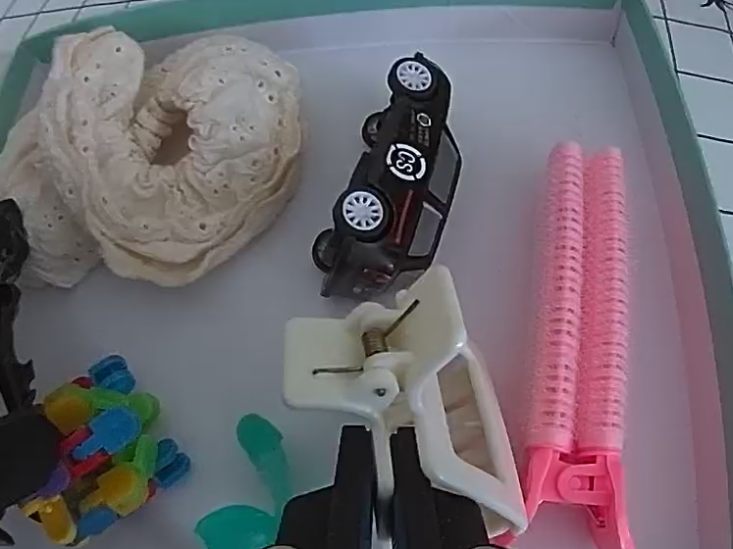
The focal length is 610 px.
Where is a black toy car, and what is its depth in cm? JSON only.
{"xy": [391, 215], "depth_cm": 14.2}
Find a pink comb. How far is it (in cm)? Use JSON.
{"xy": [582, 303], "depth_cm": 13.7}
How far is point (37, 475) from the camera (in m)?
0.111
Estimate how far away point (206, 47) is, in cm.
16.7
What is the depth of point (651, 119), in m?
0.168
